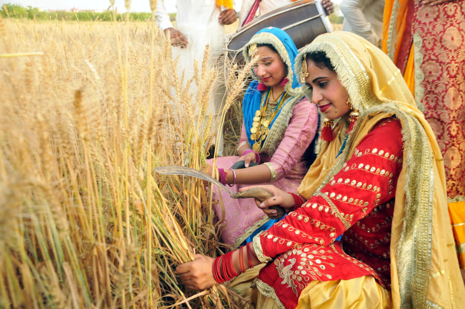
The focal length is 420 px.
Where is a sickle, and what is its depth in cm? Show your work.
Position in the image: (239, 195)
Endpoints: (155, 168), (284, 209)
Apparent size = √((284 − 155)² + (209 − 168)²) = 135 px
Actual size ≈ 34.3 cm
Distance = focal length × actual size / apparent size = 420 × 34.3 / 135 = 106.7 cm
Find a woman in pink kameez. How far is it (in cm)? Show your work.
Position in the image: (267, 135)
Endpoints: (237, 245), (289, 36)
Apparent size = √((289 − 237)² + (245 − 36)²) = 215 px
Actual size ≈ 82.0 cm
Distance = focal length × actual size / apparent size = 420 × 82.0 / 215 = 160.2 cm
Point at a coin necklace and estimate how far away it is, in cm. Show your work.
Position in the image: (264, 122)
Endpoints: (252, 149), (283, 91)
Apparent size = √((283 − 252)² + (149 − 91)²) = 66 px
Actual size ≈ 26.6 cm
Distance = focal length × actual size / apparent size = 420 × 26.6 / 66 = 169.3 cm
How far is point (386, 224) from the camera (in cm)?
110.5
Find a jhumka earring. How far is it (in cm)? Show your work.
Position in the image: (351, 116)
Endpoints: (349, 97), (349, 133)
Apparent size = 133 − 97 = 36 px
Actual size ≈ 10.1 cm
Distance = focal length × actual size / apparent size = 420 × 10.1 / 36 = 117.8 cm
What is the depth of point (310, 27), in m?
1.869
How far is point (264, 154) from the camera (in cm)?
171.3
